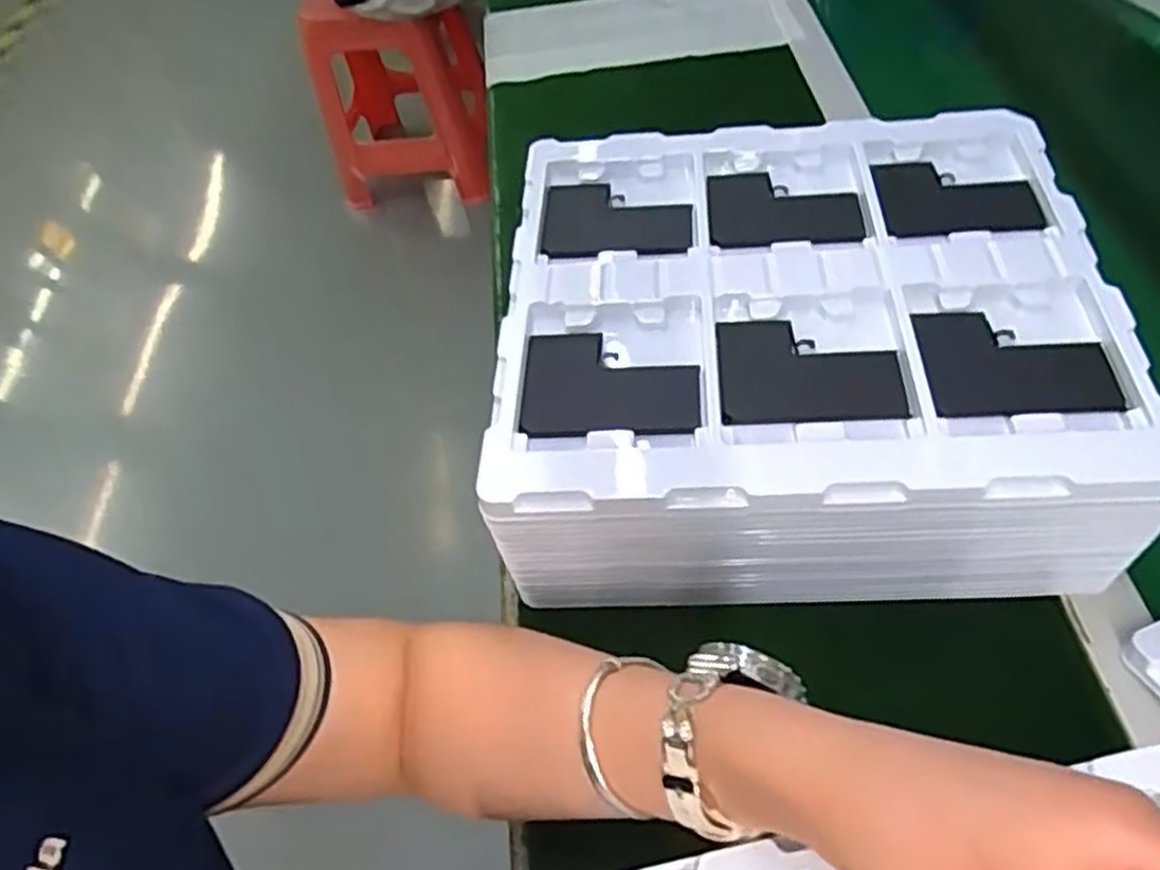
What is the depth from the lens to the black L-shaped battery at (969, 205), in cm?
46.7
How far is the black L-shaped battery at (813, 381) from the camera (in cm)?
39.9
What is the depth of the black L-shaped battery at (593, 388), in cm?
40.0
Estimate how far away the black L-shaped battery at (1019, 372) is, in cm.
38.6
